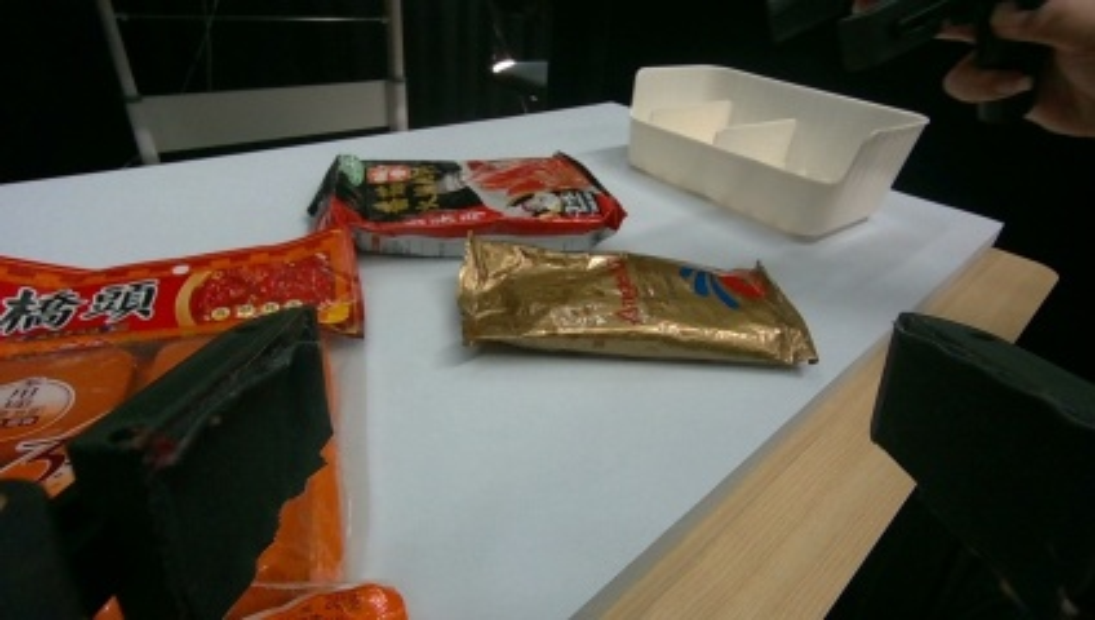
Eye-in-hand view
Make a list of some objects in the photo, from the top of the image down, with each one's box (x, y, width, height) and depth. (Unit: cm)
1. white plastic tray: [628, 65, 299, 173], 55.3 cm
2. orange food package: [0, 230, 364, 387], 24.8 cm
3. gold snack package: [457, 238, 362, 129], 30.2 cm

